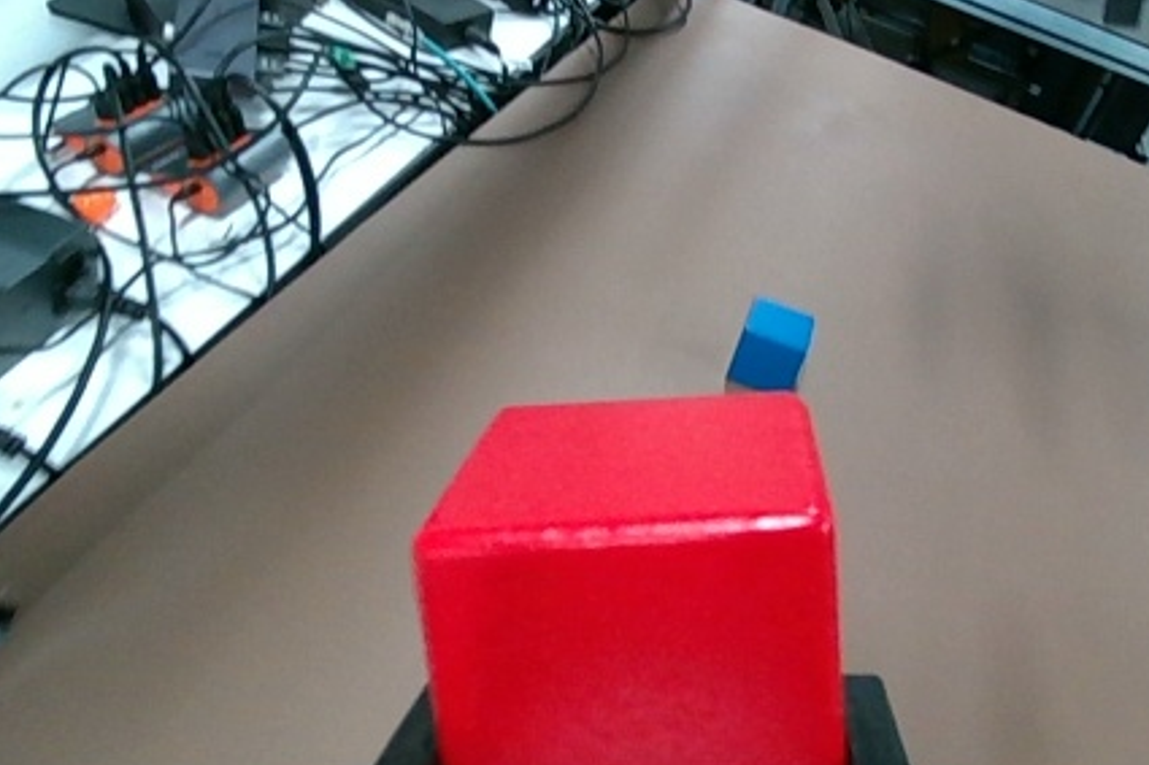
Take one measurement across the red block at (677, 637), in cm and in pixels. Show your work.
True size ~ 4.9 cm
Edges: (428, 652), (836, 629)
Size in the image = sqrt((836 - 428)**2 + (652 - 629)**2) = 409 px
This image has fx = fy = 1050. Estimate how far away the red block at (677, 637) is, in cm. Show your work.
Distance from the camera = focal length * true size / size in the image = 1050 * 4.9 / 409 = 12.6 cm
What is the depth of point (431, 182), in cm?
88.9
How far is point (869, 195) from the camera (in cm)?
111.3
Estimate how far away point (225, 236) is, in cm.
75.8
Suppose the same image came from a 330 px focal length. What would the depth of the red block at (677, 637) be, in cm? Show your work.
Distance from the camera = focal length * true size / size in the image = 330 * 4.9 / 409 = 4.0 cm
